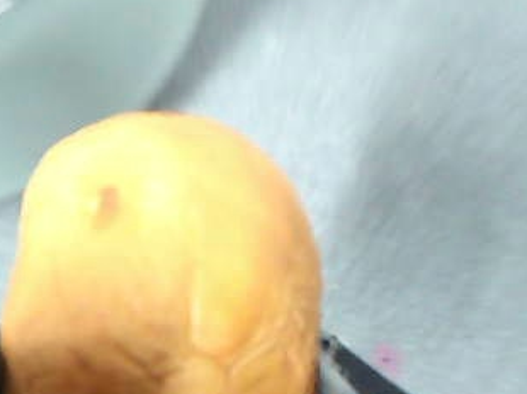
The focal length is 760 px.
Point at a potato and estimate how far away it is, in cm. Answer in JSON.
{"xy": [160, 316], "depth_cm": 9.7}
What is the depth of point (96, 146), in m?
0.111
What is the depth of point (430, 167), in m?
0.307
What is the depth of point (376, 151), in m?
0.312
